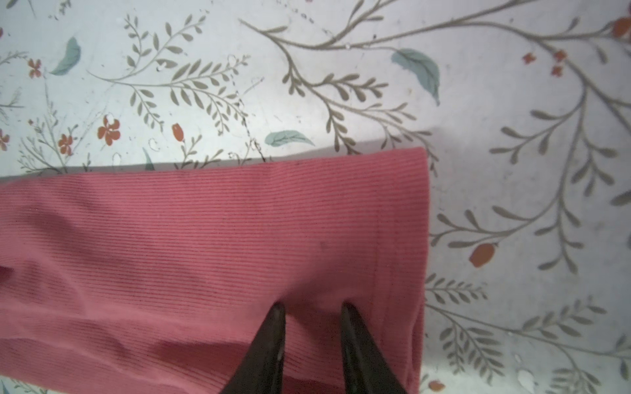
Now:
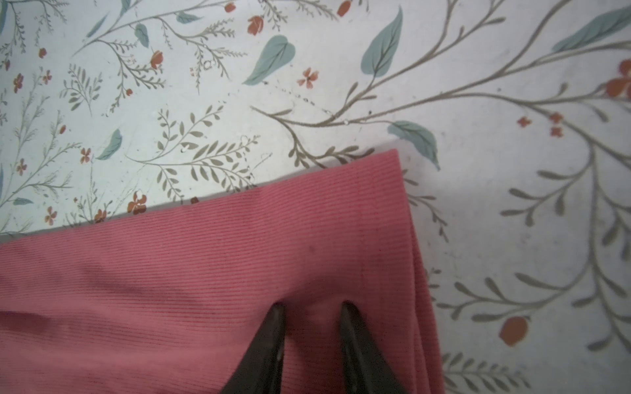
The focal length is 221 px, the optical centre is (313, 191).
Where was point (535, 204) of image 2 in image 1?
[522, 143]
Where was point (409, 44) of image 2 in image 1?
out of view
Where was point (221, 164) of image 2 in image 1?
[205, 87]
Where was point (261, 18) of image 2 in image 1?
out of view
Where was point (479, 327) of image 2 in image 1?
[453, 252]
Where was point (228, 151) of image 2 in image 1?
[213, 72]
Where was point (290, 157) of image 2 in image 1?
[284, 83]
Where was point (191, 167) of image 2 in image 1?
[171, 90]
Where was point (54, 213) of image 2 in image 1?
[6, 136]
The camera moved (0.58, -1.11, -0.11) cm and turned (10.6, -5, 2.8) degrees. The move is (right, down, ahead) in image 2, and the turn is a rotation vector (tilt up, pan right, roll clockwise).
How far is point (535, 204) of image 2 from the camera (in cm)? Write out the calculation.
In image 1: (522, 143)
Lens distortion: small
Without the rotation = (522, 143) rotated by (-10.6, 5, -2.8) degrees = (553, 171)
Shift in y = 171 − 204 = -33 px
Pixels from centre = 171 − 191 = -20 px
Depth = (focal length × move down − pixels from centre × move ahead) ÷ shift = (221 × (-1.11) − (-20) × (-0.11)) ÷ (-33) = (-245.31 − 2.2) ÷ (-33) = -247.51 ÷ (-33) = 7.5 cm
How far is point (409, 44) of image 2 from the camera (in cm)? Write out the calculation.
In image 1: out of view, so can't triangulate
Depth ≈ 10.3 cm
